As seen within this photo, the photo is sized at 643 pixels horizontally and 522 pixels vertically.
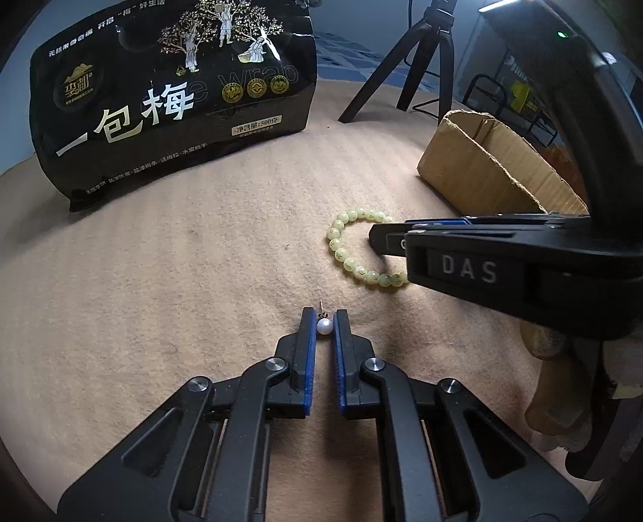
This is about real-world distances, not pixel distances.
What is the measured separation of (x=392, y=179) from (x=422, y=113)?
0.221 meters

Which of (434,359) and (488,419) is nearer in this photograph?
(488,419)

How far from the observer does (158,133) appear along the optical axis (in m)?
0.133

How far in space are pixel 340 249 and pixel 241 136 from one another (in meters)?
0.130

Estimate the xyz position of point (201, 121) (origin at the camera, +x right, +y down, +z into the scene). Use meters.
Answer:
(-0.089, -0.097, 0.149)

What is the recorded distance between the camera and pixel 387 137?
0.245 metres

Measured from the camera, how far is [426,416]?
63 millimetres

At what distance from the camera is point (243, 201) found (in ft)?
0.522

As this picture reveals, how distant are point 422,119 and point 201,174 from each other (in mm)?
307

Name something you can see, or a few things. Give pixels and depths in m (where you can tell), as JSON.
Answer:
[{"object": "tripod", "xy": [422, 52], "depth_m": 0.205}, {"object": "small pearl earring", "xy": [324, 327], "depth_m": 0.116}, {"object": "bracelet", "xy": [346, 254]}, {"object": "black snack bag", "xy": [173, 100], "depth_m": 0.126}]

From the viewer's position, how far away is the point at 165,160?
0.505 feet

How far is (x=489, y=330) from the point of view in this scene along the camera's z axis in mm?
131

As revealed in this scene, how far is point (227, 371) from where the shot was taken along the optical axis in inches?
3.95

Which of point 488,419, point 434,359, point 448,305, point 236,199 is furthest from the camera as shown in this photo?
point 236,199

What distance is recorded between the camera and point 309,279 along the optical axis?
5.31 inches

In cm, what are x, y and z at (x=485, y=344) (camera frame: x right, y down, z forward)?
(10.5, 5.9, 12.6)

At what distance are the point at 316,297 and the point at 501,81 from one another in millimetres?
2128

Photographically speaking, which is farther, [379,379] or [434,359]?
[434,359]
